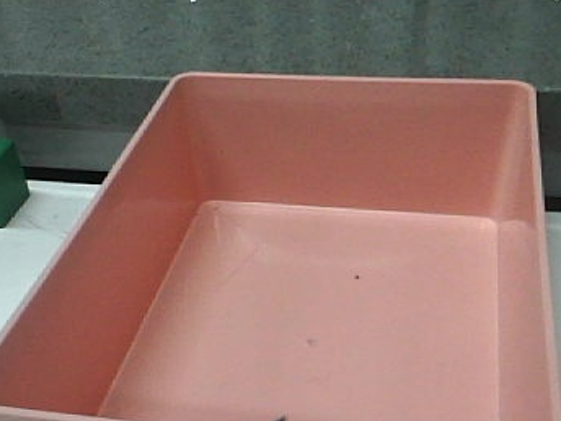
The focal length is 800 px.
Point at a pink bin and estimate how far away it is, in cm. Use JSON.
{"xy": [310, 250], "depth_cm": 56.0}
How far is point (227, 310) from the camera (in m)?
0.515
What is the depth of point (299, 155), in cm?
57.5
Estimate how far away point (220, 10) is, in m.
0.674
